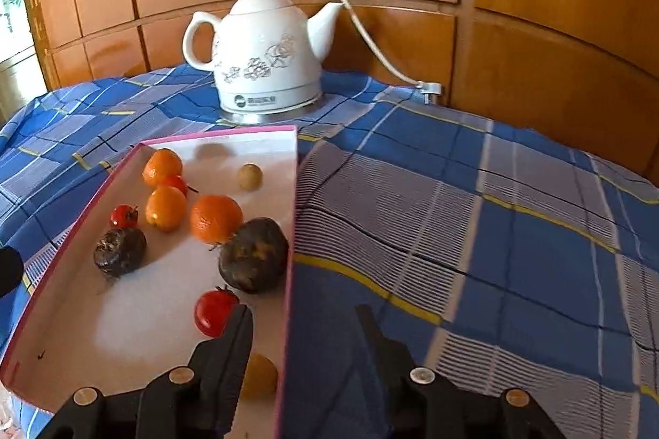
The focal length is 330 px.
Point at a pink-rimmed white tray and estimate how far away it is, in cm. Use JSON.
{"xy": [87, 328], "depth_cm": 19.1}
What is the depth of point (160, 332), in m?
0.191
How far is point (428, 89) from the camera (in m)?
0.443
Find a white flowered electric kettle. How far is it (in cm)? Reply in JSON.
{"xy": [270, 52], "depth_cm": 35.7}
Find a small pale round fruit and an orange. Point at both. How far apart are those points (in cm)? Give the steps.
Small pale round fruit: at (249, 174), depth ~ 28.8 cm
Orange: at (217, 215), depth ~ 22.5 cm
Difference in the image plane ~ 4.1 cm
Depth difference = 28.8 - 22.5 = 6.3 cm
Distance = sqrt(difference in the image plane**2 + depth difference**2) = sqrt(4.1**2 + 6.3**2) = 7.5 cm
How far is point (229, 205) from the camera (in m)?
0.231
